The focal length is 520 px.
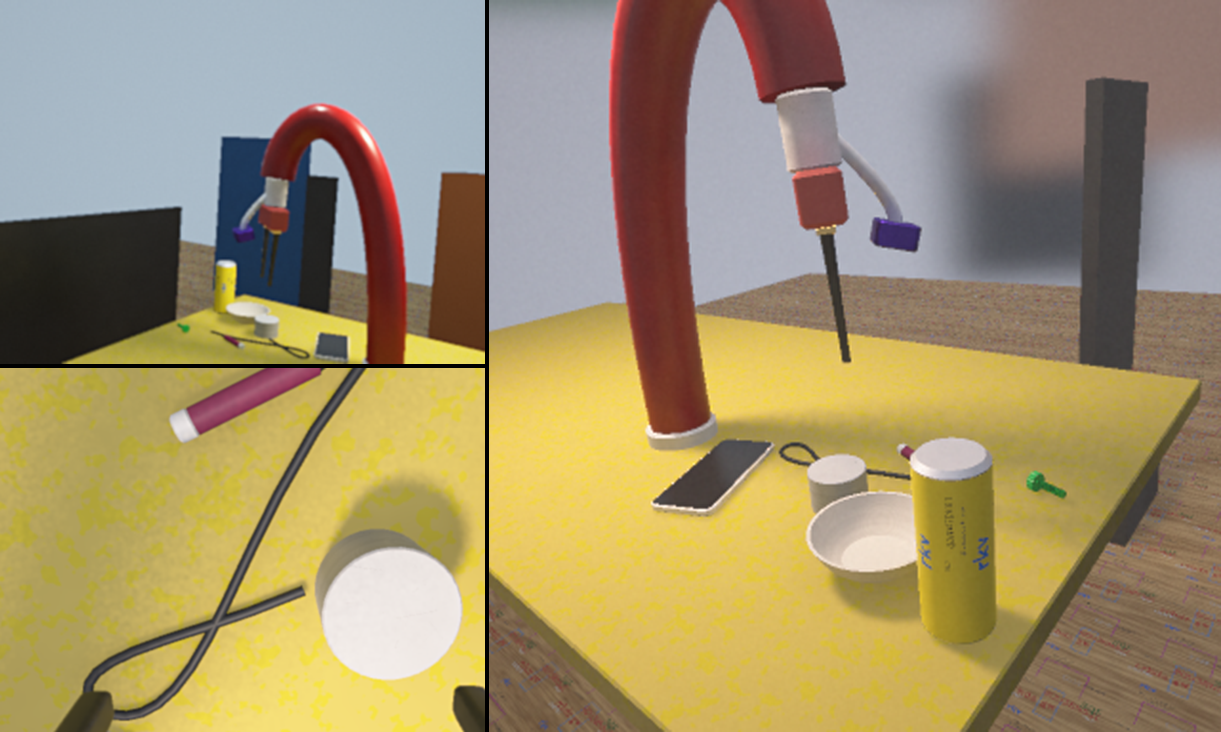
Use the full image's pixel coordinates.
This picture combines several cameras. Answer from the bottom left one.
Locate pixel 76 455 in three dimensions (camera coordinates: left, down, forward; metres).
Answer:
(0.074, -0.042, 0.237)

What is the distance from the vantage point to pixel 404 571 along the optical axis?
0.20 metres

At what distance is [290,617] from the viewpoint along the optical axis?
25.0cm

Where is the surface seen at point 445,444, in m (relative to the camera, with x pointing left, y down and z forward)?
(-0.091, -0.047, 0.227)

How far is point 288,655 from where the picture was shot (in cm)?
25.4

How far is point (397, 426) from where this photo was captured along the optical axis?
0.742ft

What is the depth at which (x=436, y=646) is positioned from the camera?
0.21 meters

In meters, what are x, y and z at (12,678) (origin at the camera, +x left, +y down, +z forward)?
(0.114, 0.064, 0.264)

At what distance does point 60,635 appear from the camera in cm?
25.8

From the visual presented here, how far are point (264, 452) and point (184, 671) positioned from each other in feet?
0.37

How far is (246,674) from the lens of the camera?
0.846ft

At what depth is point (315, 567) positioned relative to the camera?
243 mm

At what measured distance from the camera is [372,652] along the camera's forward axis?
0.21 metres
